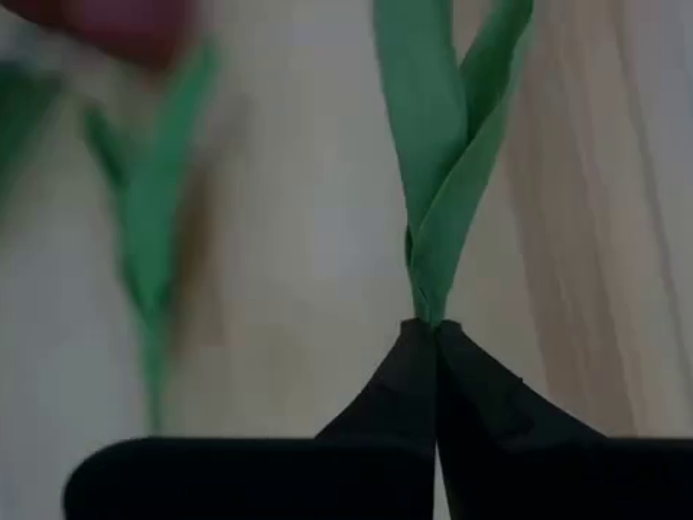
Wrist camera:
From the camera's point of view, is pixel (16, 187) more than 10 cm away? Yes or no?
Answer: yes
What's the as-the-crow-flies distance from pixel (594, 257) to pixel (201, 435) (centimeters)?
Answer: roughly 15.1 cm
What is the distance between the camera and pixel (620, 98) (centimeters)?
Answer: Somewhere near 15.8 cm.
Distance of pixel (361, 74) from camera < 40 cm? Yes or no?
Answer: yes
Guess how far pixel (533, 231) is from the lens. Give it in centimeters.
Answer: About 15.9 cm from the camera.
